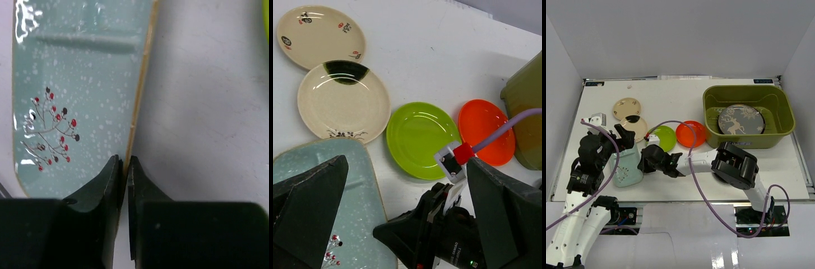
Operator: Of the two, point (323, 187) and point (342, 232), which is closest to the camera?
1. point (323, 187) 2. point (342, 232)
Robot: 1
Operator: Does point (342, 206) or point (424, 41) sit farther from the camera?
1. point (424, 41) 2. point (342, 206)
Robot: 1
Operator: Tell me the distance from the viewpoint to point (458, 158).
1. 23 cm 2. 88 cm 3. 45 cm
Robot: 1
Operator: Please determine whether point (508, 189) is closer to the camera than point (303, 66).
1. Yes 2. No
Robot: 1
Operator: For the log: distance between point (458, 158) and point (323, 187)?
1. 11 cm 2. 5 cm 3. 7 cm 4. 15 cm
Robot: 4
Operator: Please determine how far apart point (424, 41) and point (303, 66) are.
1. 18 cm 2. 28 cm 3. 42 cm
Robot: 2
